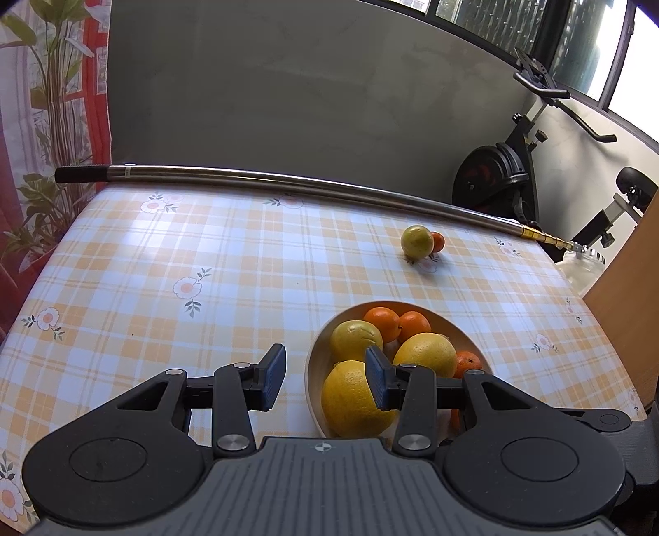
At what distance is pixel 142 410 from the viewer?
0.07 meters

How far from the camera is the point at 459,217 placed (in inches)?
21.93

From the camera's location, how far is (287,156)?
143.3 cm

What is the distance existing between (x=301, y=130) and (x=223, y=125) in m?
0.38

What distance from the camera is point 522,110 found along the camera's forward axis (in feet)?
4.17

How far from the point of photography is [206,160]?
1.38 metres

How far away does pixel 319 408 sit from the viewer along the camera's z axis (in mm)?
226

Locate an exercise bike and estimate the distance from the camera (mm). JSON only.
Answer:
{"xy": [494, 177], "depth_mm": 1182}

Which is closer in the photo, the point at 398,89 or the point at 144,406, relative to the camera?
the point at 144,406

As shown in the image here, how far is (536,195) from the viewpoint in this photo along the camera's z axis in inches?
39.34

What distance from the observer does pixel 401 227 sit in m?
0.49

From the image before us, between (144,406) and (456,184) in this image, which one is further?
(456,184)

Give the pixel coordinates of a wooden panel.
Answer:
(626, 280)

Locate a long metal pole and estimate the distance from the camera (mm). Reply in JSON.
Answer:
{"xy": [288, 182], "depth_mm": 480}

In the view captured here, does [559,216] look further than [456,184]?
No

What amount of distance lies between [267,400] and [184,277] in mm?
258

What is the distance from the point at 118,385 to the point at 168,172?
0.35 m

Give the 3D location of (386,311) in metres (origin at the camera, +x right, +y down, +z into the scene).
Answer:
(0.060, 0.031, 0.293)

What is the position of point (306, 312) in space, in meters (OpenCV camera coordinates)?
(-0.018, 0.035, 0.321)

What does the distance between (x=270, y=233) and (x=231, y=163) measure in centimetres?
120.0
